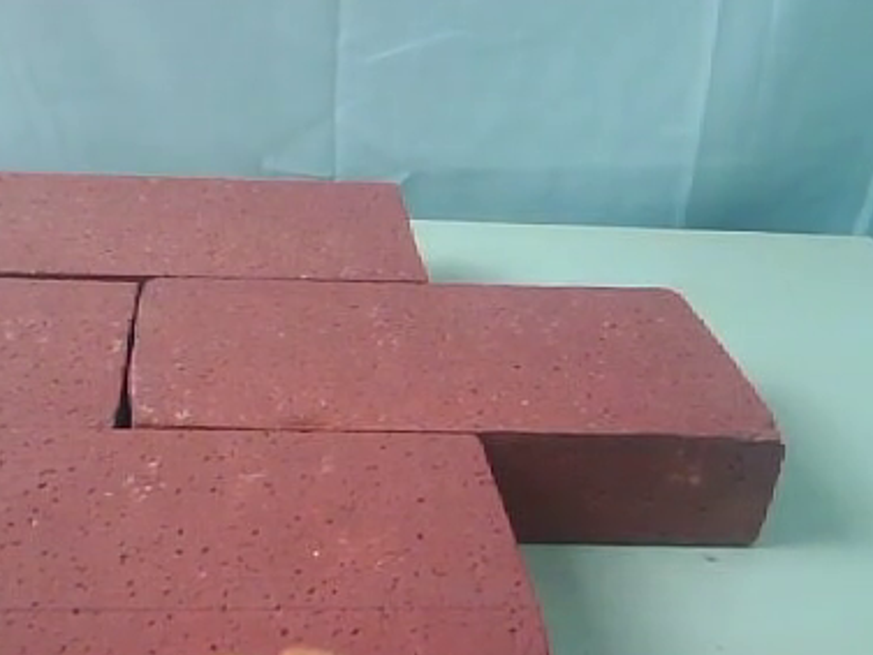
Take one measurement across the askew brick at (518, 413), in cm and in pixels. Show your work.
Real span ≈ 23.2 cm
Opposite edges: (132, 405), (771, 419)
Apparent span = √((771 − 132)² + (419 − 405)²) = 639 px
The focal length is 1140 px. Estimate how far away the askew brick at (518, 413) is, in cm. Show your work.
Distance from the camera = focal length × real span ÷ apparent span = 1140 × 23.2 ÷ 639 = 41.4 cm
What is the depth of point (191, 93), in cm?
69.9
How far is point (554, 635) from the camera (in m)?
0.390
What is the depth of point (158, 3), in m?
0.669
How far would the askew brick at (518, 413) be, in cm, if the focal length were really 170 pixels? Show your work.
Distance from the camera = focal length × real span ÷ apparent span = 170 × 23.2 ÷ 639 = 6.2 cm
